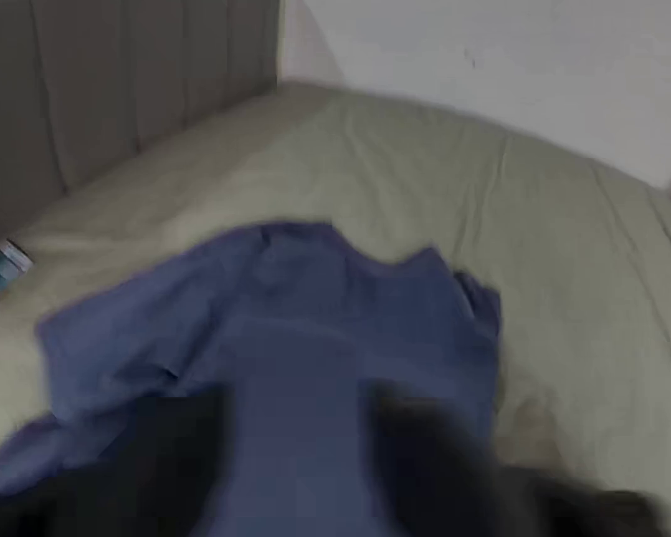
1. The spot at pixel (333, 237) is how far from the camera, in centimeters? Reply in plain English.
From where the picture was taken, the spot at pixel (333, 237) is about 40.7cm away.
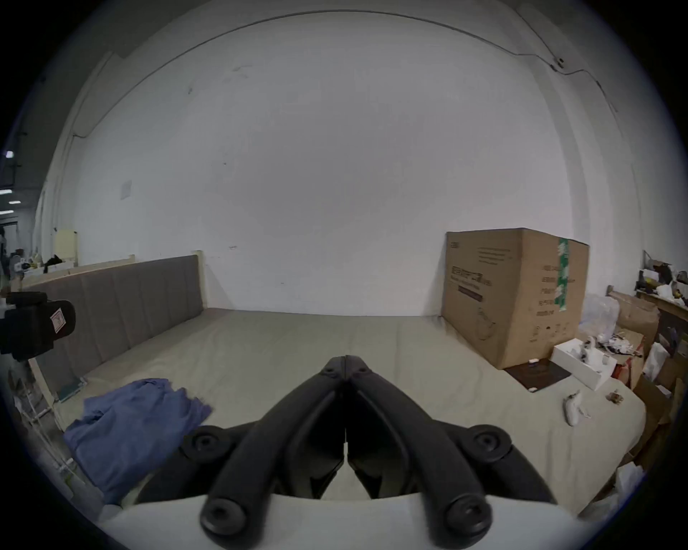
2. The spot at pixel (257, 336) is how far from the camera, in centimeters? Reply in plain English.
From where the picture was taken, the spot at pixel (257, 336) is about 81.8cm away.
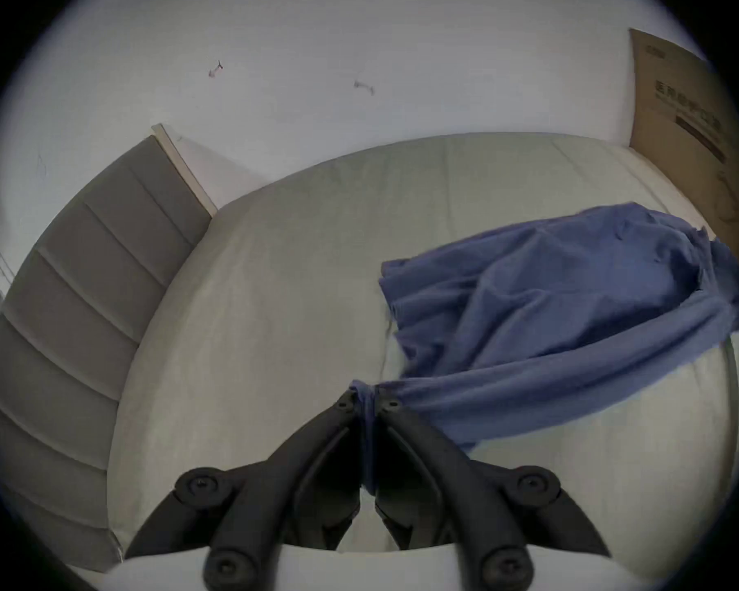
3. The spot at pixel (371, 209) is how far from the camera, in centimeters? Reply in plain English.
From where the picture was taken, the spot at pixel (371, 209) is about 33.6cm away.
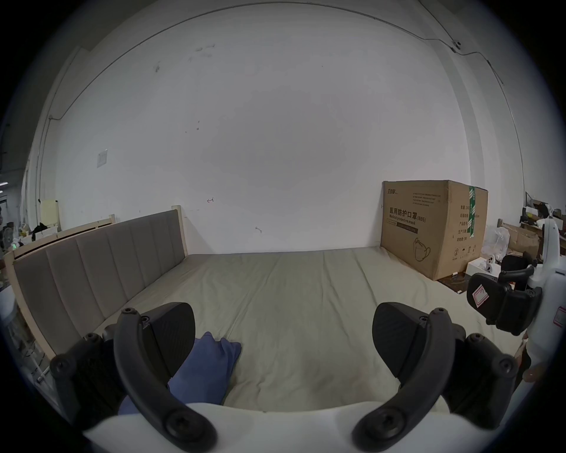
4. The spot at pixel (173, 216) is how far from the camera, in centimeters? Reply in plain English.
From where the picture was taken, the spot at pixel (173, 216) is about 99.6cm away.
